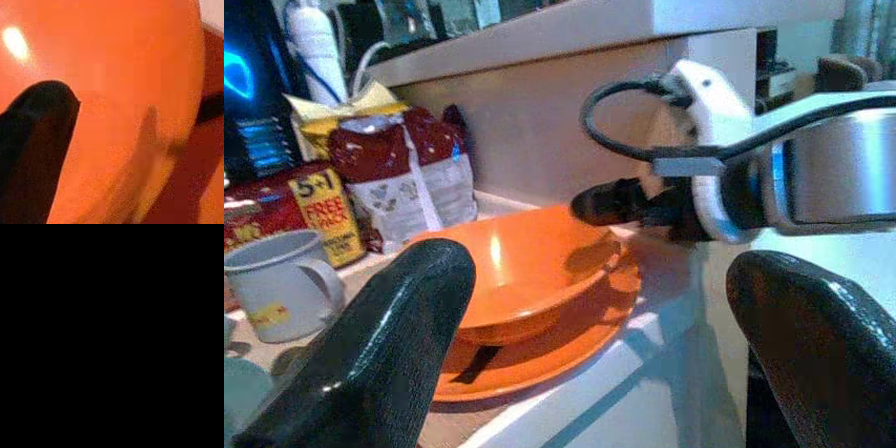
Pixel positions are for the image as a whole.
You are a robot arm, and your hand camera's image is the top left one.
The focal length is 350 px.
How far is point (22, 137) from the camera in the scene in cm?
7.4

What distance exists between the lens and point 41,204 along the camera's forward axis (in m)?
0.084

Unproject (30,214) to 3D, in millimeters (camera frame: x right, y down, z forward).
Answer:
(-17, 21, 78)

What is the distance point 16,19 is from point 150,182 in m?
0.156

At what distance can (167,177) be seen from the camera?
0.108 m

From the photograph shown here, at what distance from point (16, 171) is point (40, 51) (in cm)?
16.5

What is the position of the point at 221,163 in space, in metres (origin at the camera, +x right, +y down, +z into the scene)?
(0.047, 0.022, 0.146)

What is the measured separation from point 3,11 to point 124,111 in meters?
0.100

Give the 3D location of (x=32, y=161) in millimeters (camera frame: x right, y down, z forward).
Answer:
(-16, 10, 77)

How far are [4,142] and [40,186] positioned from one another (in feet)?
0.050

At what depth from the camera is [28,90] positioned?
0.093m

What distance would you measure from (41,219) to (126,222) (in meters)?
0.029

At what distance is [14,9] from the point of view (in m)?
0.219

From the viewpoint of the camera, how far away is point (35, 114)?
0.268 feet

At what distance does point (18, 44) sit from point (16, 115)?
0.156 meters

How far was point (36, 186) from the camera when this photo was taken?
8.0 centimetres

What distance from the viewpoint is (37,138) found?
7.9 cm

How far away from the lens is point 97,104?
0.207m
